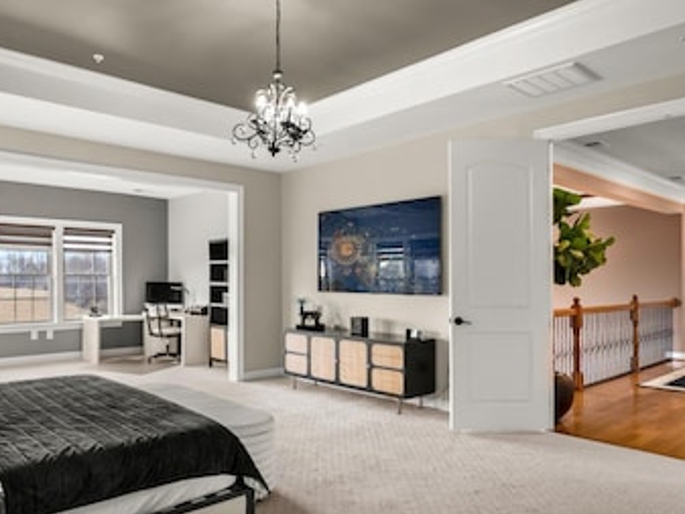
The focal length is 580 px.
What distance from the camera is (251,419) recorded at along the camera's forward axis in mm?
3142

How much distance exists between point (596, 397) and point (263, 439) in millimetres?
4503

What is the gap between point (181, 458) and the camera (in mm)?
2525

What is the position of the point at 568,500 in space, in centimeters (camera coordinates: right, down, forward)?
(124, 139, 350)

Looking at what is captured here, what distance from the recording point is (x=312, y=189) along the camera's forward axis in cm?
695

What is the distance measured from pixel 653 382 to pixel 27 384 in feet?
22.4

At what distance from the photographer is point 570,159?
6877mm

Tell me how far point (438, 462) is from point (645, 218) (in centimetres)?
769

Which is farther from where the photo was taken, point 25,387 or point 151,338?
point 151,338

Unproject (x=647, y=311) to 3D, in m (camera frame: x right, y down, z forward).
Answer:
(3.96, 0.75, 8.47)

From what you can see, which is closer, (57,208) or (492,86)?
(492,86)

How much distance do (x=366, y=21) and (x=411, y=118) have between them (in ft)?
4.86

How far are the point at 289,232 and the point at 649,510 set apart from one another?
187 inches

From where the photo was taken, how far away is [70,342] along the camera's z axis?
8.11 meters

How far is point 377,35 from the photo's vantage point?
404 cm

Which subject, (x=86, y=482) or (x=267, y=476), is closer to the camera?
(x=86, y=482)

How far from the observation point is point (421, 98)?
15.6ft

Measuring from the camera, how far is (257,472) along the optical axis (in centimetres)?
285

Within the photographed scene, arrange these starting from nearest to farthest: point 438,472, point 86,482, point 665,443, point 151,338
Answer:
point 86,482 → point 438,472 → point 665,443 → point 151,338

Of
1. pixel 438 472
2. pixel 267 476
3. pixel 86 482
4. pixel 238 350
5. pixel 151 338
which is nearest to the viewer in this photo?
pixel 86 482

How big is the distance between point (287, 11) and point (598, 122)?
8.33 feet

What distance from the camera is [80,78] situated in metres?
4.32

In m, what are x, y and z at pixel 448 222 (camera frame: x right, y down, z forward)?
(0.93, -0.31, 5.61)
